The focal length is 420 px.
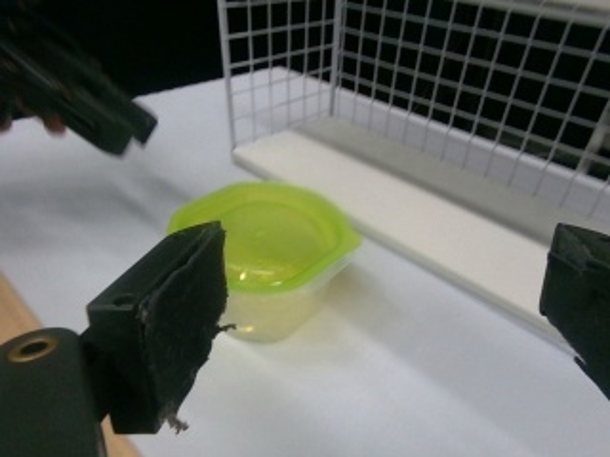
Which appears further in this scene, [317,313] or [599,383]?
[317,313]

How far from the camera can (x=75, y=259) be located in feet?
1.040

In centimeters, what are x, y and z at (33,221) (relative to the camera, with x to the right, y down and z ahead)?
(-21.8, -0.5, 35.3)

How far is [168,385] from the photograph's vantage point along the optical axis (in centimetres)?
7.3

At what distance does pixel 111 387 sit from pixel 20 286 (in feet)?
0.908

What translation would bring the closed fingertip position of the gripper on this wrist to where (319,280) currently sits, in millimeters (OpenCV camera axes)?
(-11, 22, 111)

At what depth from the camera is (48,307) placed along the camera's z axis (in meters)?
0.281

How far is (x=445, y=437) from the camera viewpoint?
0.692 ft

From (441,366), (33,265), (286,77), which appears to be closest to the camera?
(441,366)

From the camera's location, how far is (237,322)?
25.3 cm

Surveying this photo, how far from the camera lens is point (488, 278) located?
11.36 inches

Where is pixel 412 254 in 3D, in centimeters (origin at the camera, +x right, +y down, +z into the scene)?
(8.4, 2.0, 31.6)

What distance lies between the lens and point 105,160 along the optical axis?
436 mm

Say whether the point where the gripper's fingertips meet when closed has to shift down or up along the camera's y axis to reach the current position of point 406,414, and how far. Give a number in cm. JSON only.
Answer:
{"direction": "down", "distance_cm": 9.5}

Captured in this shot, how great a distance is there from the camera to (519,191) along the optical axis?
38.7cm

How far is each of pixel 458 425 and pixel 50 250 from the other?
1.004 feet

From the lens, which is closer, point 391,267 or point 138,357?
point 138,357

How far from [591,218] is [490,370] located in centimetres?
20.9

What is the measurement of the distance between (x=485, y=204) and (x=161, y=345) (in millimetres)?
354

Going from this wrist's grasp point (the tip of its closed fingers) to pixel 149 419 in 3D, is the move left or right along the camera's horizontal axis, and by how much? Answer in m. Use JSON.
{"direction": "left", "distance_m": 0.045}

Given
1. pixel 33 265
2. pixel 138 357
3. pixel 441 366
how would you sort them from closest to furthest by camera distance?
1. pixel 138 357
2. pixel 441 366
3. pixel 33 265

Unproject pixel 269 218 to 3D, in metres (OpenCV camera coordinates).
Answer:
(-0.023, -0.007, 0.280)

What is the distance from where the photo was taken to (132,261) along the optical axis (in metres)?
0.316

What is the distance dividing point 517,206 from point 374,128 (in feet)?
0.660

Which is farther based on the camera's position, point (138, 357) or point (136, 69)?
point (136, 69)

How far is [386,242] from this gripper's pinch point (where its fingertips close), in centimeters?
22.5
